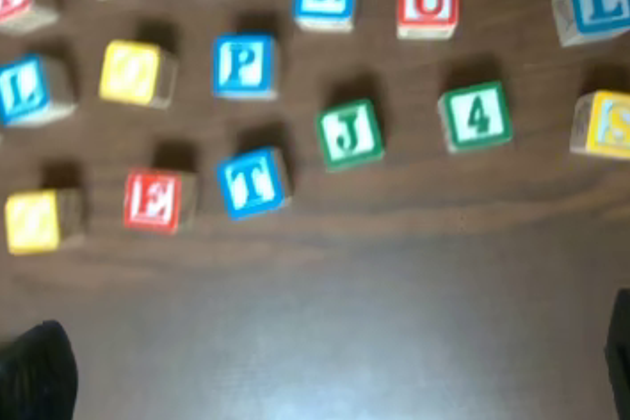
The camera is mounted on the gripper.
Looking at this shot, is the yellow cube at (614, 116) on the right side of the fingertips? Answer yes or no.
Yes.
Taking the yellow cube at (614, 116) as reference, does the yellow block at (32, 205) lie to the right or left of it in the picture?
Left.
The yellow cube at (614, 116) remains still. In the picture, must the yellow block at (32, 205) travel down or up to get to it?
Up.
